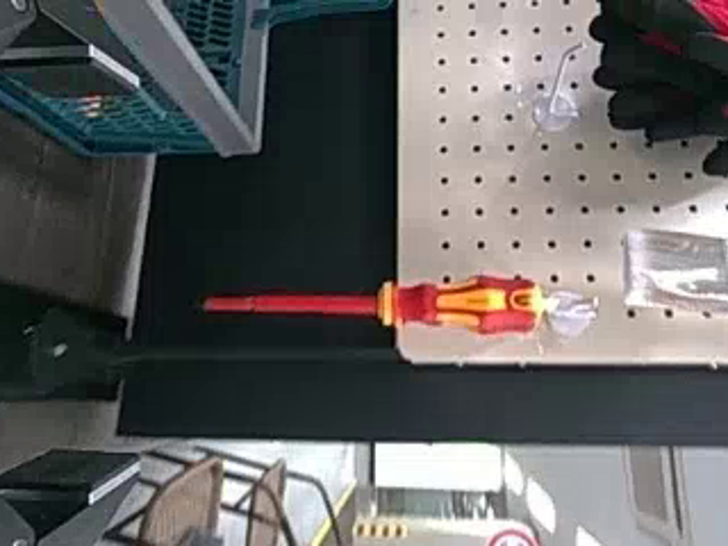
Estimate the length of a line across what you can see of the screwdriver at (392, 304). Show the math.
Physical span ≈ 21.3 cm
Edge pixels: (203, 304), (544, 304)
Span in pixels = 544 - 203 = 341 px
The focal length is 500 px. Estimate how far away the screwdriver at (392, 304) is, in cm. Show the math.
Depth = focal length * physical span / span in pixels = 500 * 21.3 / 341 = 31.2 cm
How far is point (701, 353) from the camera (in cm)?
37.7
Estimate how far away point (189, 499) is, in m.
1.30
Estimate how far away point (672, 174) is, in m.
0.41
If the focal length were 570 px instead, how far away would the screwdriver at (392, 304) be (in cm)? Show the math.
Depth = focal length * physical span / span in pixels = 570 * 21.3 / 341 = 35.6 cm
